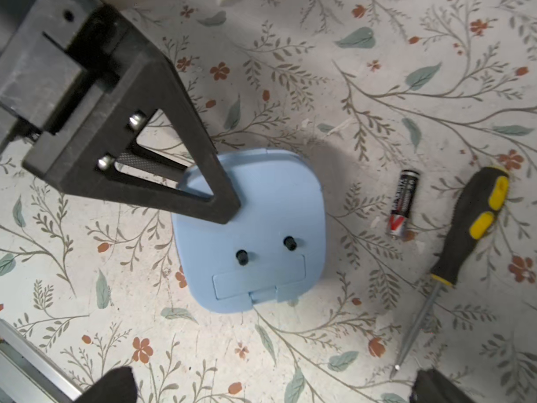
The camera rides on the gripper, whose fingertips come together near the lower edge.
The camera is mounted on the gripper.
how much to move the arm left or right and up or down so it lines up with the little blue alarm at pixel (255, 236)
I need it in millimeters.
left: 14 mm, up: 0 mm
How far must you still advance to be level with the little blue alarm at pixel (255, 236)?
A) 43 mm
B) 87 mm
B
